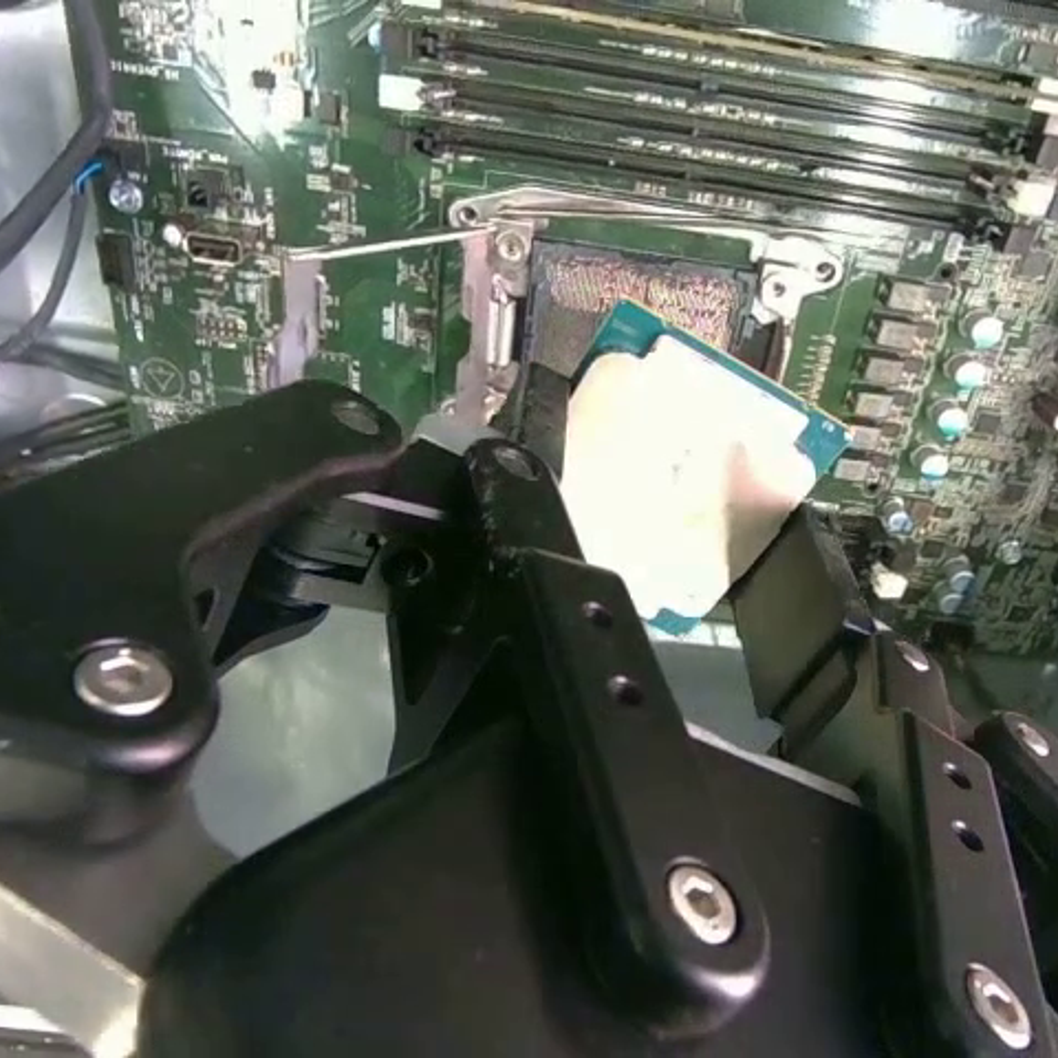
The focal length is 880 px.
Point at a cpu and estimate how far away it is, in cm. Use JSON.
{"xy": [682, 488], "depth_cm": 14.3}
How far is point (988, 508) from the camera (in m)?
0.270
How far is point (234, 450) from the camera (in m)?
0.088
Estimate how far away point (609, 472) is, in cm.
14.5
